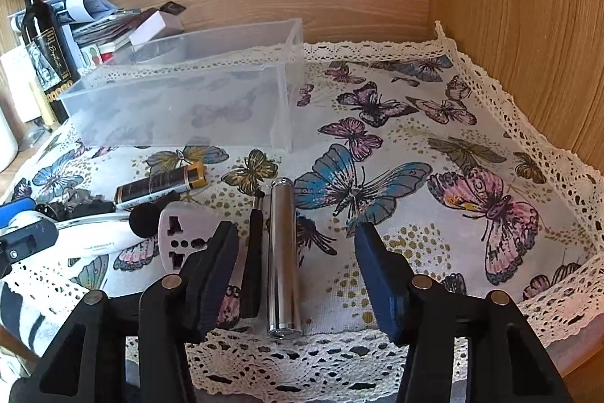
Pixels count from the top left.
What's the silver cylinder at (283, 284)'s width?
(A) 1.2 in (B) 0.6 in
B
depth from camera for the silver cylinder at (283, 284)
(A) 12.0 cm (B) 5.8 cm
A
